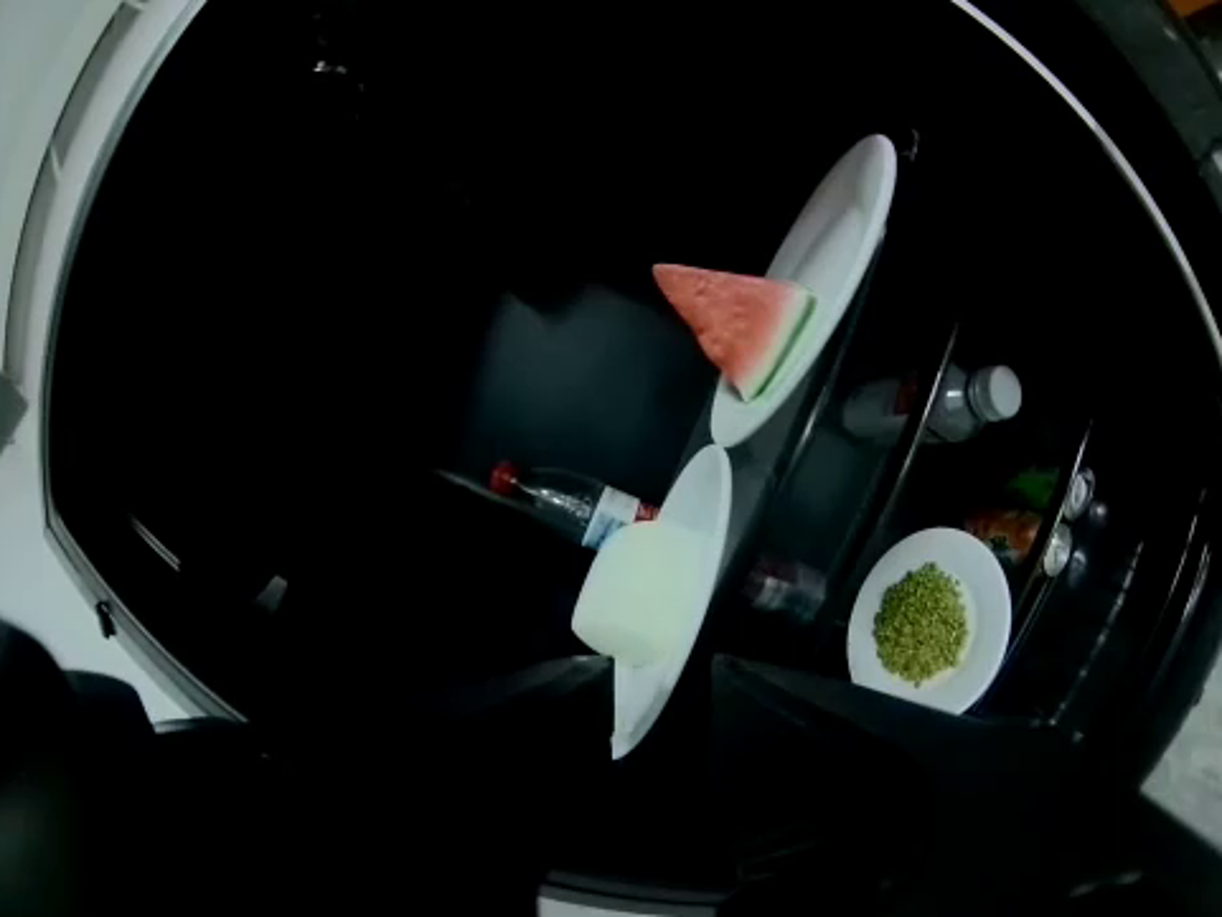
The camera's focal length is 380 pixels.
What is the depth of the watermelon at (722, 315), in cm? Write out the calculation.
Physical span ≈ 4.2 cm
Edge pixels: (694, 336), (772, 280)
Span in pixels = √((772 − 694)² + (336 − 280)²) = 96 px
Distance from the camera = focal length × physical span ÷ span in pixels = 380 × 4.2 ÷ 96 = 16.6 cm
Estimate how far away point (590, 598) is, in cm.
16.8
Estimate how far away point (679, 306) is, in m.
0.167
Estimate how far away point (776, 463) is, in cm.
13.4
